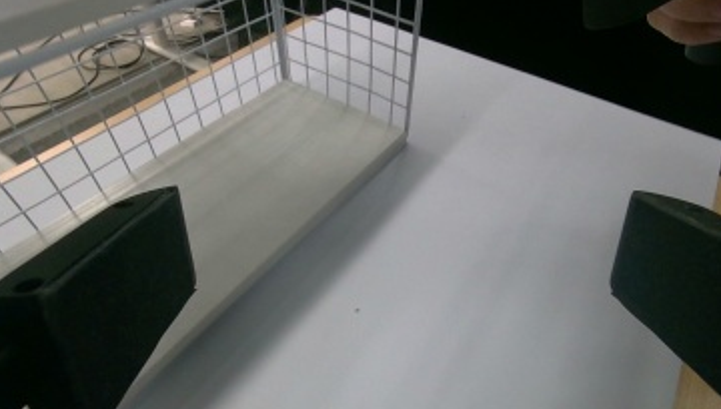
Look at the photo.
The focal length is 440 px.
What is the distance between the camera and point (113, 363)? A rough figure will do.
Approximately 0.06 meters.

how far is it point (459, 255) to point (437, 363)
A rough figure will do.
0.09 meters or so.

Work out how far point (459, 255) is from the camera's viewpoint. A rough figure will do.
The camera is 0.32 meters from point (459, 255).

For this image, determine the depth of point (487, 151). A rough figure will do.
Somewhere near 0.41 meters.

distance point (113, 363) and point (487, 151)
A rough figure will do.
Approximately 0.38 meters.

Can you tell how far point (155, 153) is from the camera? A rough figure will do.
I'd say 0.37 meters.

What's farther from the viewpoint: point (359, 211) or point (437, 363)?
Point (359, 211) is deeper.

